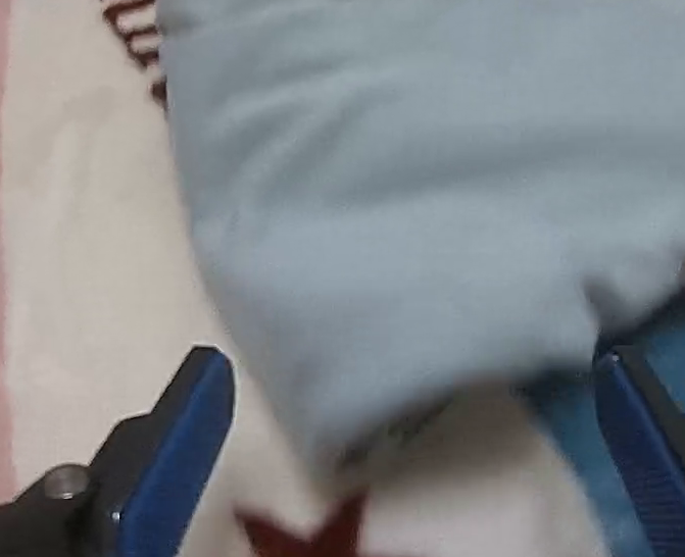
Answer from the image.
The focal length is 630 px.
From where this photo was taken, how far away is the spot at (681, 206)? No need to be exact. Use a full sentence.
In camera coordinates, the spot at (681, 206) has a depth of 18 cm.

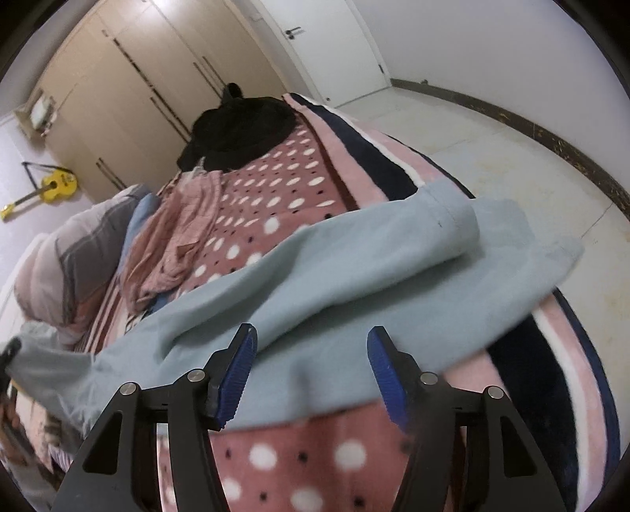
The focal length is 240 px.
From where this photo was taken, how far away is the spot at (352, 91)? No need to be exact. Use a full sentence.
In camera coordinates, the spot at (352, 91) has a depth of 203 cm.

